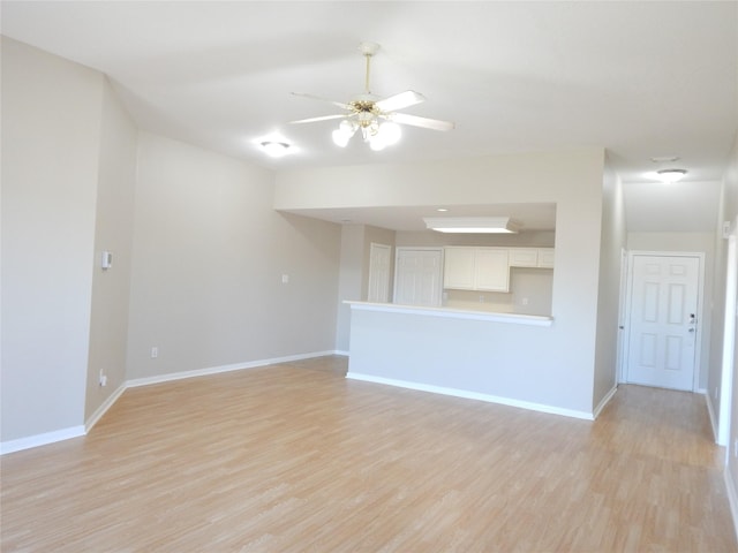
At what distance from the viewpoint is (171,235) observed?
564cm

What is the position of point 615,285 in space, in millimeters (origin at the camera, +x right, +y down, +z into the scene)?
(3018, 106, 6176)

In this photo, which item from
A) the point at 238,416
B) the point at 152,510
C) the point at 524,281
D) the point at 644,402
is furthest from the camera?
the point at 524,281

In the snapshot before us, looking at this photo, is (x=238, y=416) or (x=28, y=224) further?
(x=238, y=416)

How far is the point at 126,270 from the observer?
16.7ft

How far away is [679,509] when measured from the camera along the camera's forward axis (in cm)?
306

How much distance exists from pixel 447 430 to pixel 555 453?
91 cm

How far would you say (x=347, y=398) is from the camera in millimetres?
5430

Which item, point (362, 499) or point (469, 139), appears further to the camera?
point (469, 139)

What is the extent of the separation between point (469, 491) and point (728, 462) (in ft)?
6.65

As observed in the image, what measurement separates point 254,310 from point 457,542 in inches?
187

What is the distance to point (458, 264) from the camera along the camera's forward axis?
27.1ft

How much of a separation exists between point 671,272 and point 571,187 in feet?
10.0

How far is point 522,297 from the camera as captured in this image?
7996 millimetres

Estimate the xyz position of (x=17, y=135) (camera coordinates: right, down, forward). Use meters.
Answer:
(-2.32, -0.93, 3.33)

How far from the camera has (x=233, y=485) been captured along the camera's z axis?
3.08 m

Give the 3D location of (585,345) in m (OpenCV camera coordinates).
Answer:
(2.14, 0.68, 4.99)

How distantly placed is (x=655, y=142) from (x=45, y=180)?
5.01 m

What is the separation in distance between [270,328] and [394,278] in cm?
285

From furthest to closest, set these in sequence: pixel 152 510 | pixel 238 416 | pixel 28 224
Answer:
pixel 238 416, pixel 28 224, pixel 152 510

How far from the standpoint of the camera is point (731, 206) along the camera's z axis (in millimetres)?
4363

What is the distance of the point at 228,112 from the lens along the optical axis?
4473mm

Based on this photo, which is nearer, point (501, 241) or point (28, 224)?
point (28, 224)
